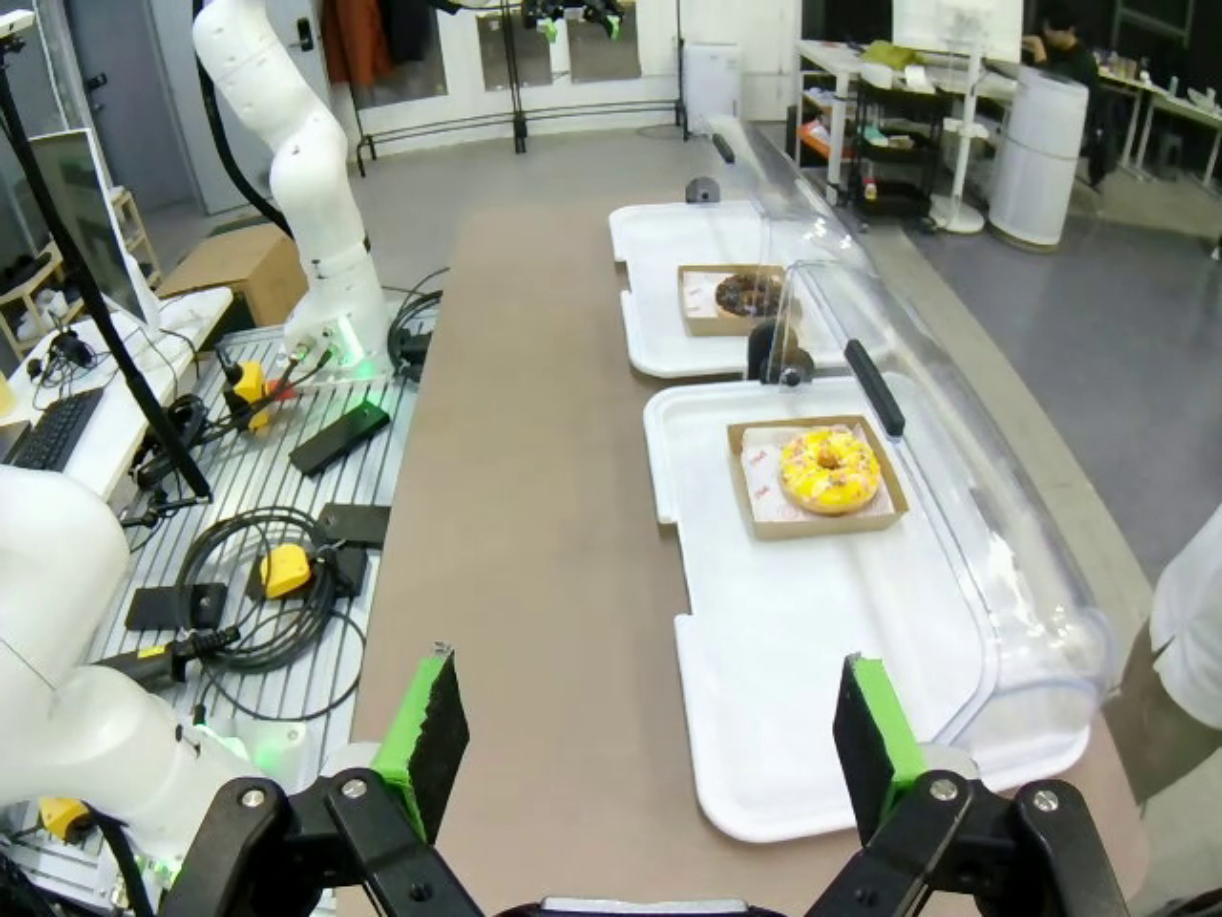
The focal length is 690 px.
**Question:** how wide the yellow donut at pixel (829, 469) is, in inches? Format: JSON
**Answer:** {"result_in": 3.6}

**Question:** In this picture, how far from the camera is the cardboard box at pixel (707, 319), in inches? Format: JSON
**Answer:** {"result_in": 31.4}

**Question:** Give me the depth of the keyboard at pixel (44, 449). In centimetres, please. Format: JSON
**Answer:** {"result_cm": 87.3}

